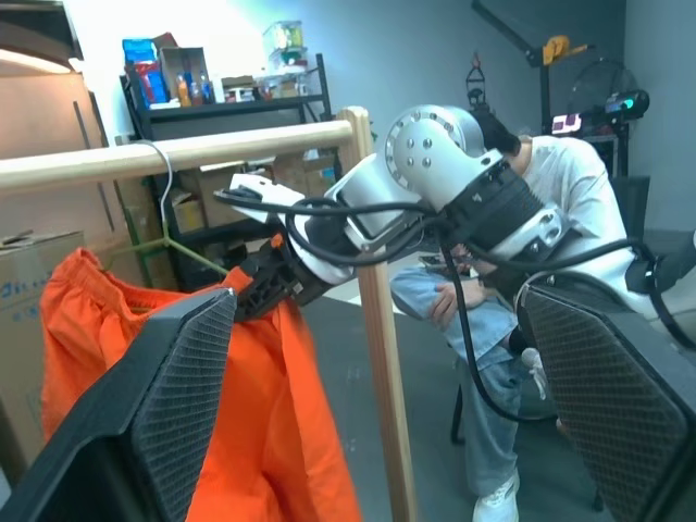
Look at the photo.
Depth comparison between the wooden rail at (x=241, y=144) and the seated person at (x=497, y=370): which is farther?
The more distant is the seated person.
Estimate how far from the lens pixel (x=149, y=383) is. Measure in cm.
That's 6.5 centimeters.
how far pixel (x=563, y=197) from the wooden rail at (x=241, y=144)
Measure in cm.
Straight line: 86.4 centimeters.
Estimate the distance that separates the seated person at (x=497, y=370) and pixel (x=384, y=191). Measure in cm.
Just about 78.7 centimeters.
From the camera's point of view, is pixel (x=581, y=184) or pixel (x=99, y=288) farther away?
That's pixel (x=581, y=184).
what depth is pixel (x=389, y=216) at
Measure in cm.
About 29.8 centimeters.
